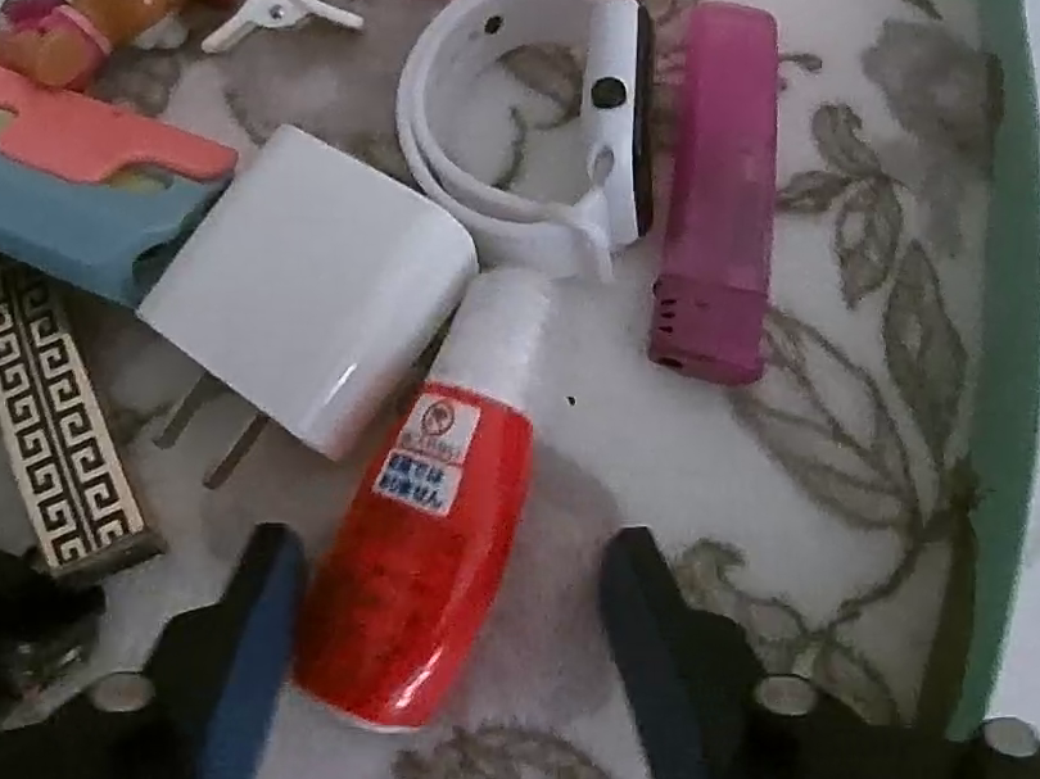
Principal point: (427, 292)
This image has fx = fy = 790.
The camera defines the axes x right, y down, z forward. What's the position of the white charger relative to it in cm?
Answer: [-2.0, -1.0, 12.4]
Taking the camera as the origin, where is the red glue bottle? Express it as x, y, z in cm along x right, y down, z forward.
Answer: [-0.6, 3.7, 11.2]
